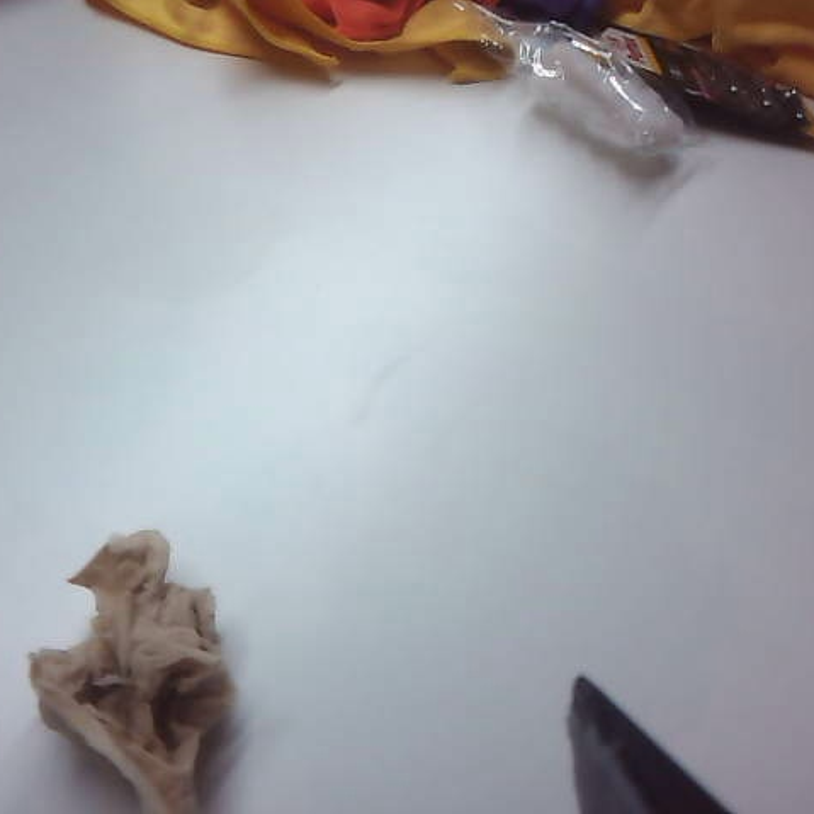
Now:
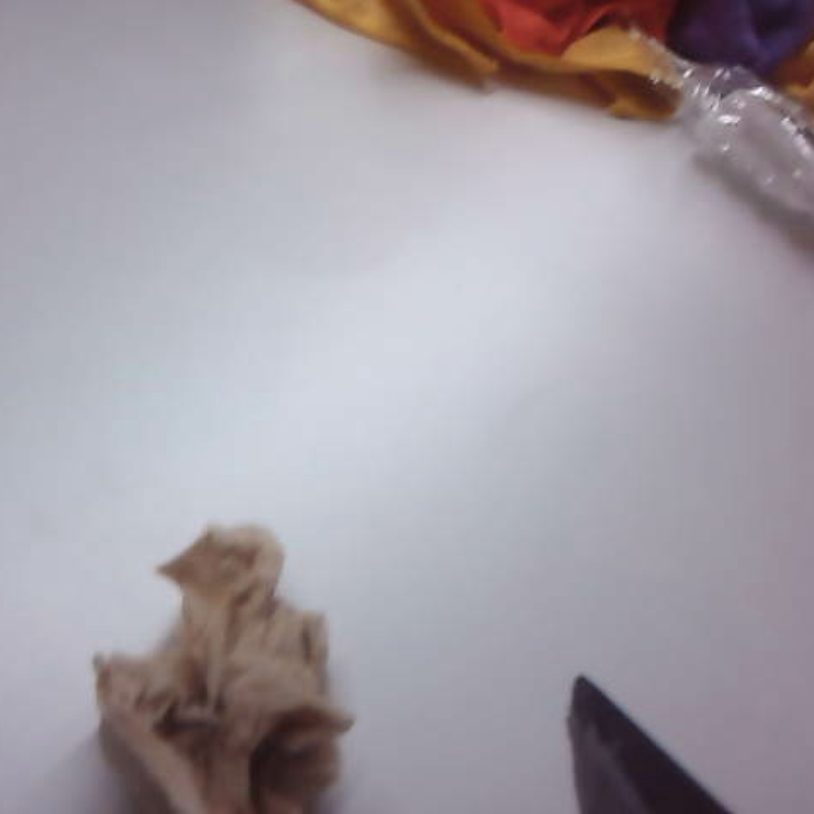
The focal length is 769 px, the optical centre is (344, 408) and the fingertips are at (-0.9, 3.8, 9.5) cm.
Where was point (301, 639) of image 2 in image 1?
[190, 611]
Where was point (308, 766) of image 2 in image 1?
[202, 701]
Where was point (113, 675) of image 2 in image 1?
[41, 664]
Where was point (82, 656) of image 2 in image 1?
[18, 653]
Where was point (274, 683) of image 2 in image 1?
[162, 647]
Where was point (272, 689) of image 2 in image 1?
[161, 651]
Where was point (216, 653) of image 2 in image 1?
[122, 633]
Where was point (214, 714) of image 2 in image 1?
[126, 677]
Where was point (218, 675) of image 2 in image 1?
[125, 649]
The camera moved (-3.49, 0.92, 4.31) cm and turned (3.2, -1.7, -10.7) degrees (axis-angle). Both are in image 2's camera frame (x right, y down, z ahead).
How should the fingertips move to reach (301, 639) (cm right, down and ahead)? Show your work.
Same point in image 1: (190, 611)
Lens distortion: small
Corrected for the turn = (190, 611) rotated by (-3.2, 1.7, 10.7) degrees = (172, 625)
Shift in x = 172 - 301 = -129 px
Pixels from centre = 172 - 344 = -172 px
Depth = (focal length * move right - pixels from centre * move ahead) / shift = (769 * (-3.49) - (-172) * 4.31) / (-129) = (-2683.81 - (-741.32)) / (-129) = -1942.49 / (-129) = 15.1 cm
Right of the camera = (x - centre x) * depth / focal length = (301 - 344) * 15.1 / 769 = -0.8 cm
Down from the camera = (y - centre y) * depth / focal length = (639 - 408) * 15.1 / 769 = 4.5 cm
From the fingertips = (right, down, depth) - fingertips = (-0.8, 4.5, 15.1) - (-0.9, 3.8, 9.5) = (0.1, 0.7, 5.6) cm
Would closing now pinch that exact spot? no
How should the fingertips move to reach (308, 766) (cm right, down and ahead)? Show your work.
Same point in image 1: (202, 701)
Lens distortion: small
Corrected for the turn = (202, 701) rotated by (-3.2, 1.7, 10.7) degrees = (166, 719)
Shift in x = 166 - 308 = -142 px
Pixels from centre = 166 - 344 = -178 px
Depth = (focal length * move right - pixels from centre * move ahead) / shift = (769 * (-3.49) - (-178) * 4.31) / (-142) = (-2683.81 - (-767.18)) / (-142) = -1916.63 / (-142) = 13.5 cm
Right of the camera = (x - centre x) * depth / focal length = (308 - 344) * 13.5 / 769 = -0.6 cm
Down from the camera = (y - centre y) * depth / focal length = (766 - 408) * 13.5 / 769 = 6.3 cm
From the fingertips = (right, down, depth) - fingertips = (-0.6, 6.3, 13.5) - (-0.9, 3.8, 9.5) = (0.3, 2.5, 4.0) cm
Would closing now pinch that exact spot? no
